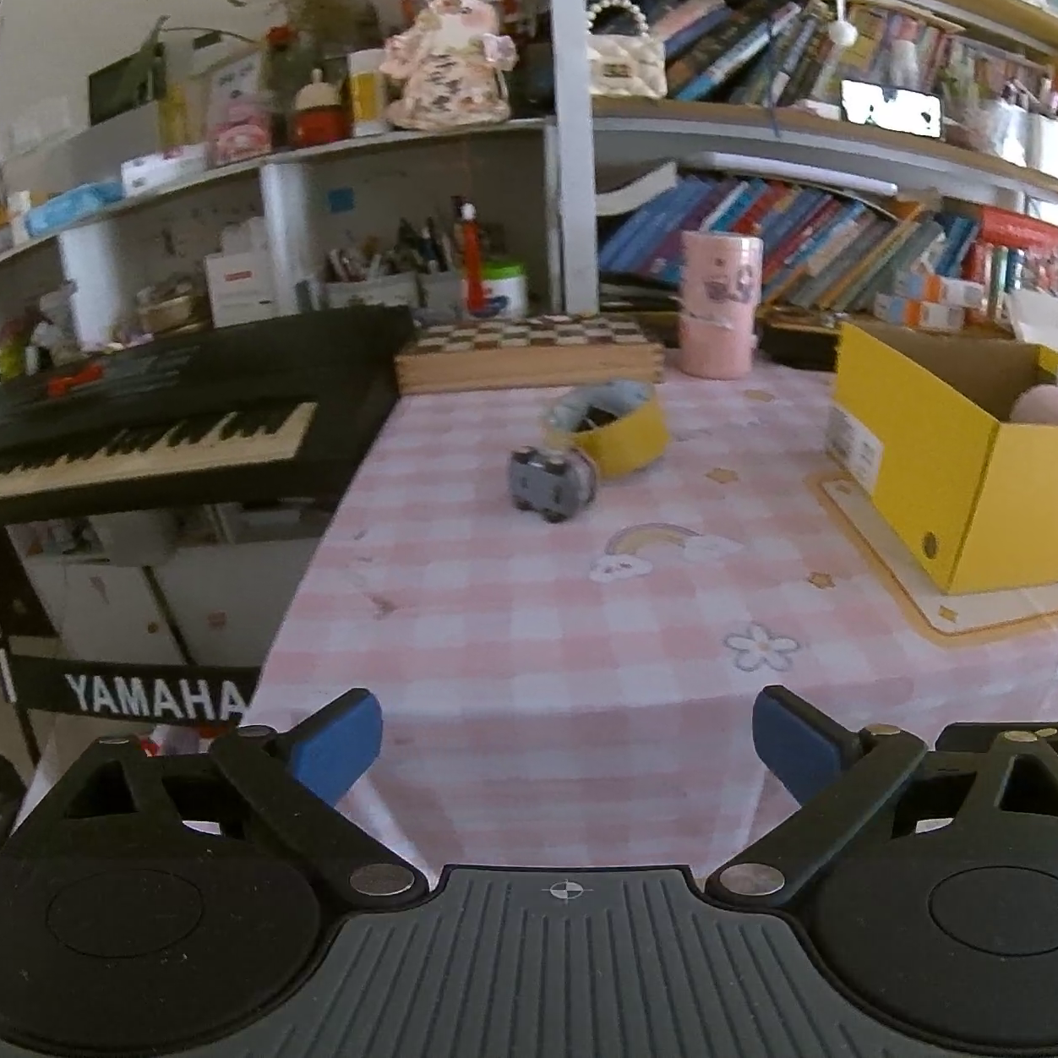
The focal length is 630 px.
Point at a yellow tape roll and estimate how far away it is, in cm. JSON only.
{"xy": [625, 445], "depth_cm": 45.6}
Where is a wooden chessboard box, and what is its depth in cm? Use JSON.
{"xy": [555, 350], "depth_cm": 64.9}
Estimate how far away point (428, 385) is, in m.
0.66
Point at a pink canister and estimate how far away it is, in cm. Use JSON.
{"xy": [719, 289], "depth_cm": 63.2}
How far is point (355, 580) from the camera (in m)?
0.38
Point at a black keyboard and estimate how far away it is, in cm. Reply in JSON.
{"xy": [278, 407], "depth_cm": 61.1}
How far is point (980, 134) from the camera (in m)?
0.62
